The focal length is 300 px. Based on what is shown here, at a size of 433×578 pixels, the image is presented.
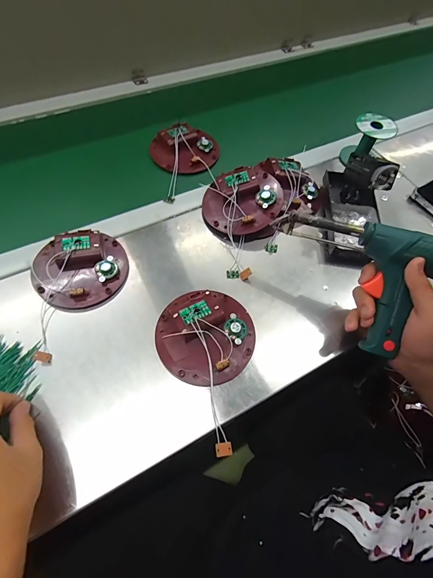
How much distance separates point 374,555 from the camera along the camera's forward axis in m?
0.219

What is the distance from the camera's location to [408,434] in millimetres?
631

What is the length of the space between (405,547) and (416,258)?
249 mm

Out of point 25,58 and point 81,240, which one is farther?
point 25,58

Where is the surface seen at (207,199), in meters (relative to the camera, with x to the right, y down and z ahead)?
(-0.014, -0.138, 0.472)

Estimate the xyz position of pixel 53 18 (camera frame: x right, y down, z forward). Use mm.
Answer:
(-480, -797, 912)

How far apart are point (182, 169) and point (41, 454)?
466 mm

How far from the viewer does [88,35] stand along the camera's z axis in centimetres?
95.1

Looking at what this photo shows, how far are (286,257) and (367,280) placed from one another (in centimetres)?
12.5

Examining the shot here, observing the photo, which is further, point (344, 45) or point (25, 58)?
point (25, 58)

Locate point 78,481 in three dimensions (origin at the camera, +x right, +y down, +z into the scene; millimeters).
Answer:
(-167, 234, 357)

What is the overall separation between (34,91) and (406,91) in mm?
1225

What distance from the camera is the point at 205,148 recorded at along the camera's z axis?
0.551 meters

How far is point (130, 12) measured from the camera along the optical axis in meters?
0.860

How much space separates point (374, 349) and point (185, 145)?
428 millimetres

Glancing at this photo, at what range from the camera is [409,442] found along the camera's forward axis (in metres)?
0.630

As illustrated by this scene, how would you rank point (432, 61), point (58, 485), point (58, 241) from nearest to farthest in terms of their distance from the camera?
point (58, 485) → point (58, 241) → point (432, 61)

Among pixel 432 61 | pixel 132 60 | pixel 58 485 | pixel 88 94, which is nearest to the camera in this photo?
pixel 58 485

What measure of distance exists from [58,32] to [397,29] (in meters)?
0.988

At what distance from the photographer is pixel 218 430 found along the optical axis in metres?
0.327

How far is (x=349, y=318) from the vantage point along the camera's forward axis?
0.359 meters

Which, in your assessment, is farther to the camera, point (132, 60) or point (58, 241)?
point (132, 60)

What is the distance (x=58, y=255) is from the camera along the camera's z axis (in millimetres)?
401
